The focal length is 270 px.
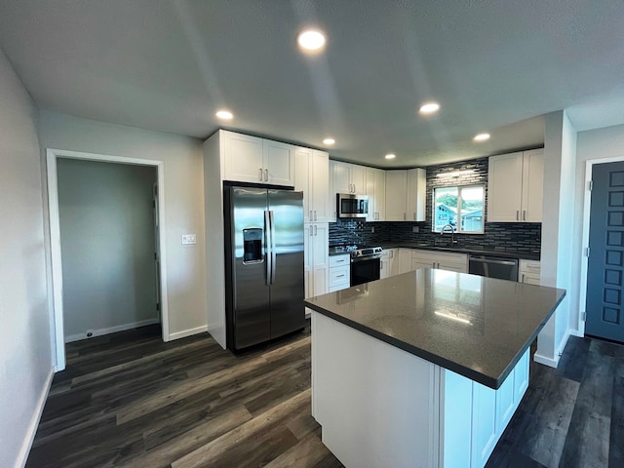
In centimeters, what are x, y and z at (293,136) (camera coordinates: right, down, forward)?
(-21, -115, 317)

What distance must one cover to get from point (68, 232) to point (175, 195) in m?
1.38

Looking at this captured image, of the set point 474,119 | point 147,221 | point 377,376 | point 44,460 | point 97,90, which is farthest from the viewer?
point 147,221

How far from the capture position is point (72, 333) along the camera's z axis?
3.23 m

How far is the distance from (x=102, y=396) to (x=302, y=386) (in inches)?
65.2

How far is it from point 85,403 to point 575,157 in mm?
5480

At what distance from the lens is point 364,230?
17.5 feet

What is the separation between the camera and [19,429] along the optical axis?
1604 mm

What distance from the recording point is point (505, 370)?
0.89 meters

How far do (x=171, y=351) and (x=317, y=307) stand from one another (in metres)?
2.22

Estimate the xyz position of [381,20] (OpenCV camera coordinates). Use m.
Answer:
(0.34, -1.05, 1.31)

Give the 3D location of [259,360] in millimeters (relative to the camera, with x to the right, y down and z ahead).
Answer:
(-537, 1299, 2746)

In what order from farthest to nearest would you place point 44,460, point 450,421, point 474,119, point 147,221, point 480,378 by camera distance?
point 147,221 > point 474,119 > point 44,460 > point 450,421 > point 480,378

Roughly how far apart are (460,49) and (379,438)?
2141mm

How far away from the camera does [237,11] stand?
1.25m

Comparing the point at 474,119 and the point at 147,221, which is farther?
the point at 147,221

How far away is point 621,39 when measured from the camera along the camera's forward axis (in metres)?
1.46

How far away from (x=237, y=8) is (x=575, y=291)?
4.36 m

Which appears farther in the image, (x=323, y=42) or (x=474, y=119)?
(x=474, y=119)

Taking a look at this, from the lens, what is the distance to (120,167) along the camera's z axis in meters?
3.48

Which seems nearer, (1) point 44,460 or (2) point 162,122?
(1) point 44,460

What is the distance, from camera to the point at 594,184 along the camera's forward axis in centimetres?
306

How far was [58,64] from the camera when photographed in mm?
1698
